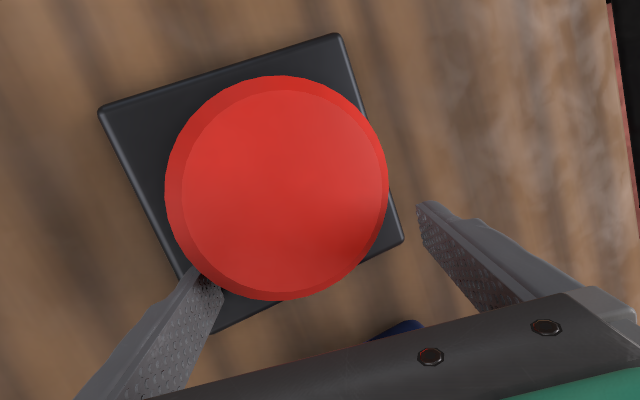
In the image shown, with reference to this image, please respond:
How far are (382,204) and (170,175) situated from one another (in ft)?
0.303

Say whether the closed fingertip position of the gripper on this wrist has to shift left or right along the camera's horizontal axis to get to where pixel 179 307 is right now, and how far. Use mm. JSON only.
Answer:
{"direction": "left", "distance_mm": 54}

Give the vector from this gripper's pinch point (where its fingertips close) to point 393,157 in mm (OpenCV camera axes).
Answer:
(48, -54, 41)

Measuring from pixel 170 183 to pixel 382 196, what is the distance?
91 millimetres

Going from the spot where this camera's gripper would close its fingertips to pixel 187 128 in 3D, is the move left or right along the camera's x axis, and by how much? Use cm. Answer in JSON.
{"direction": "left", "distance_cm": 5.1}

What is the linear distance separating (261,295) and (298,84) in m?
0.092

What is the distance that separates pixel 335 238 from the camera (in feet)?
0.518

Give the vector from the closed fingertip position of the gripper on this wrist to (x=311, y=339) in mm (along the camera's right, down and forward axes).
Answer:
(-4, 61, 42)

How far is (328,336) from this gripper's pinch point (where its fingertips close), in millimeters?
75

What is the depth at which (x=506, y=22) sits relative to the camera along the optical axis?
0.769 feet

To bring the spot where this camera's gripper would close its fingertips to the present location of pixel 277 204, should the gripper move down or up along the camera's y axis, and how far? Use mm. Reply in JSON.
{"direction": "up", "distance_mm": 26}

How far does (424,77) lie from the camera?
0.732 ft

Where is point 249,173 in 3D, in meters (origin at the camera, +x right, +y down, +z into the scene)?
(-0.028, -0.011, 0.143)

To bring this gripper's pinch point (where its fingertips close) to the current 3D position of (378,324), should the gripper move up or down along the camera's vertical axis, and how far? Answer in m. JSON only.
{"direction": "down", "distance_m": 0.056}

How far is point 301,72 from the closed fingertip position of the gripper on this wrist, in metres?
0.095

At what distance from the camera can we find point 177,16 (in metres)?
0.179

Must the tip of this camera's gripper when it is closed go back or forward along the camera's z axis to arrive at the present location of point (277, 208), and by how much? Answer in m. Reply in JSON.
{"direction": "back", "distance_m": 0.037}

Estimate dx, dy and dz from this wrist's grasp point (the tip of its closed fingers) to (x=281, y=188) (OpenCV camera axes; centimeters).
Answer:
(-1.4, -3.2, -3.7)

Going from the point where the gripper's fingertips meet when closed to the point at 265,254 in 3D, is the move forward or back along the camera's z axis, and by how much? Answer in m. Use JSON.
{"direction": "back", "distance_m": 0.034}

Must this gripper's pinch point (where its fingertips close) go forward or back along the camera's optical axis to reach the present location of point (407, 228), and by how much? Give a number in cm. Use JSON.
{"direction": "forward", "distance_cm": 5.1}
